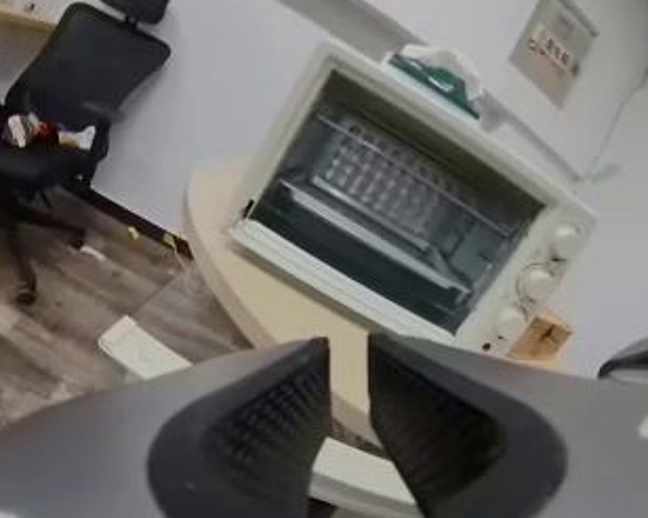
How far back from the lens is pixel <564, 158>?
~139cm

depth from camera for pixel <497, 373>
~8cm

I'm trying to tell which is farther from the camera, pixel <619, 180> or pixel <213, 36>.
pixel <619, 180>

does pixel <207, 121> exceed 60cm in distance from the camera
yes

